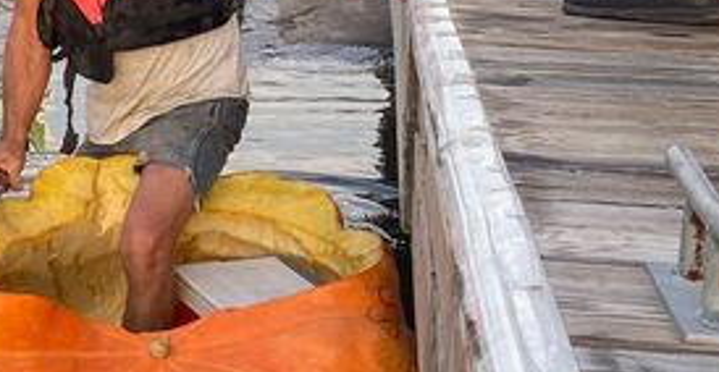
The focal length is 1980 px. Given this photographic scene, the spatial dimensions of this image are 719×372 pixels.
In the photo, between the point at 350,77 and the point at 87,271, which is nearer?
the point at 87,271

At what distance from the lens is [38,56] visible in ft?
17.1

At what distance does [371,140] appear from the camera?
7545mm

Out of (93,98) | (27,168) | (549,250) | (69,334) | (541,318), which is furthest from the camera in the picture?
(27,168)

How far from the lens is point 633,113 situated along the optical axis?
4210 mm

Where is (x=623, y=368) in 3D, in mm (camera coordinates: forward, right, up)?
(2852, 374, -259)

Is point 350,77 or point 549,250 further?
point 350,77

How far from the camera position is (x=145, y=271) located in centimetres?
480

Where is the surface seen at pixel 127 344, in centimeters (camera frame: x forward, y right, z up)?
(450, -53, -36)

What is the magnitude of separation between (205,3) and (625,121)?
143cm

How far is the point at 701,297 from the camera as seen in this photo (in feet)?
9.92

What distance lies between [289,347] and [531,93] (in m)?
0.80

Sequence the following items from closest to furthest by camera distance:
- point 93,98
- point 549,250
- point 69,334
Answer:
point 549,250, point 69,334, point 93,98

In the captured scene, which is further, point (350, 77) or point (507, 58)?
point (350, 77)

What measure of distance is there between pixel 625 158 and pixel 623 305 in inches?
33.3

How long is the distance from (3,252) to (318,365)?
92 centimetres

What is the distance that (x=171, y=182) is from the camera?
16.3 feet

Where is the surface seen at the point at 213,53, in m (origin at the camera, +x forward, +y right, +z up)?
(5.26, -0.39, 0.35)

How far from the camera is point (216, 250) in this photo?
5223 millimetres

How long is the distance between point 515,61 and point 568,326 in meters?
1.73

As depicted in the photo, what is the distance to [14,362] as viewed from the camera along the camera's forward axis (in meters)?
4.41

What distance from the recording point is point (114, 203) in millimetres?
5070

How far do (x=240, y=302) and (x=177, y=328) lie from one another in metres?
0.21
